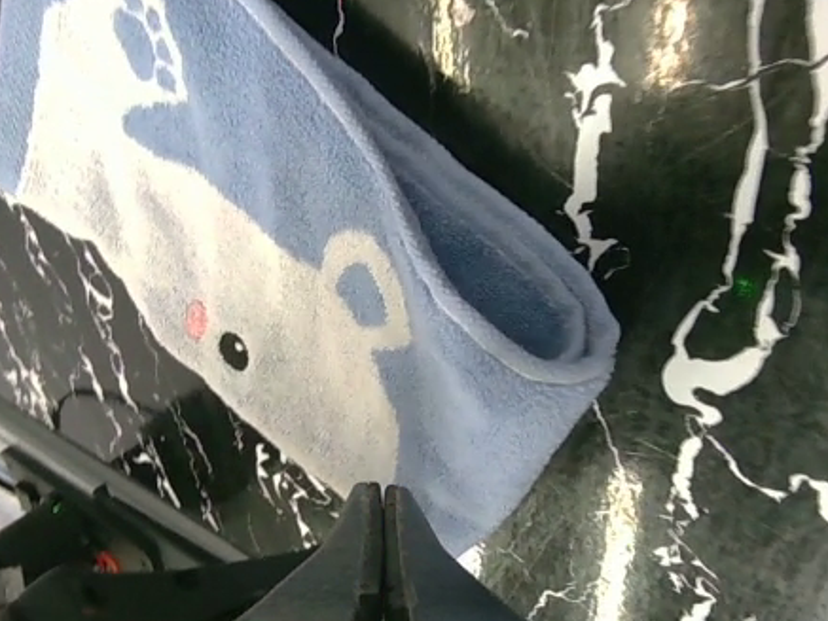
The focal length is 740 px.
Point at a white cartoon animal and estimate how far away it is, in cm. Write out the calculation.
Pixel: (260, 320)
Edges: (42, 42), (397, 449)
Size in the image = sqrt((397 - 42)^2 + (449 - 42)^2) = 540 px
Real size: about 17.8 cm
Depth = focal length * real size / size in the image = 740 * 17.8 / 540 = 24.4 cm
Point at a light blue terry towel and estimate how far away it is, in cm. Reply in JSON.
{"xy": [366, 301], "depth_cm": 20.6}
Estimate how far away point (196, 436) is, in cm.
36.5
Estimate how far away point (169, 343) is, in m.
0.275
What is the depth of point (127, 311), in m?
0.346
